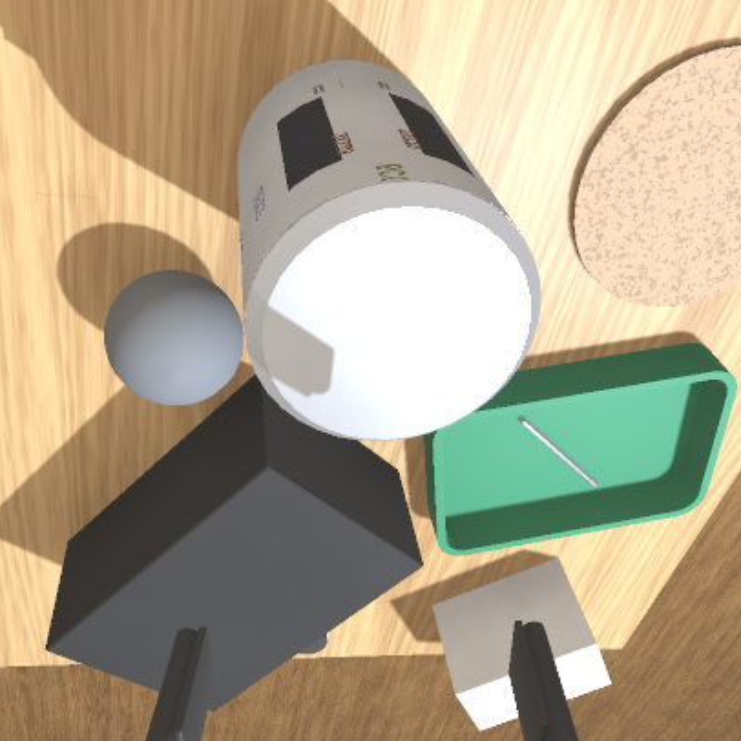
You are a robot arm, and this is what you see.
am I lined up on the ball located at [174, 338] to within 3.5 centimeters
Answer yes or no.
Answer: no
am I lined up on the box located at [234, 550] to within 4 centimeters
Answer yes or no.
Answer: no
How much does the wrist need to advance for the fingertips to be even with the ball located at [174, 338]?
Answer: 12 centimeters
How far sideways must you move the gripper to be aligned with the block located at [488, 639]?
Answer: right: 7 centimeters
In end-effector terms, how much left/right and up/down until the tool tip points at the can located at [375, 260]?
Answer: right: 0 centimeters, up: 7 centimeters
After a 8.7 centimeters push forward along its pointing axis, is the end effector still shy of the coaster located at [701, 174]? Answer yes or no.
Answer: yes
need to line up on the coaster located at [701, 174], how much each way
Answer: right: 13 centimeters, up: 6 centimeters
